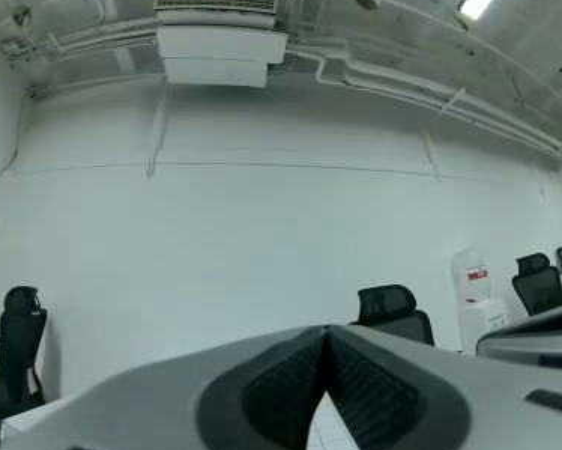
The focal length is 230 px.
> For this image, determine the depth of the point at (205, 240).
~4.5 ft
> From where the camera is, is the point at (275, 241) the more distant one compared to the point at (451, 80)? Yes or no?
No
> Tell me the distance between the camera and the point at (483, 45).
~4.7 ft
> So how far away from us is the point at (391, 217) in this picture?
~4.9 ft
> Compute the depth of the point at (421, 18) in camera coordinates.
~4.4 ft
> So how far away from us is the point at (525, 295) in this picture?
~3.3 ft
